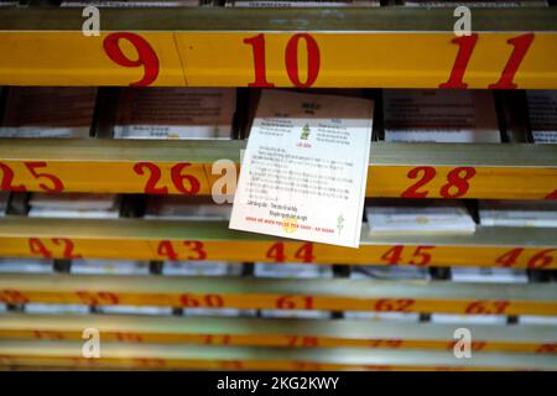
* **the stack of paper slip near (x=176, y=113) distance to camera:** 59.8 cm.
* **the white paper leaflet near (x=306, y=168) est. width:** 11.2 cm.
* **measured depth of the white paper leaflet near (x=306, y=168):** 54.4 cm.
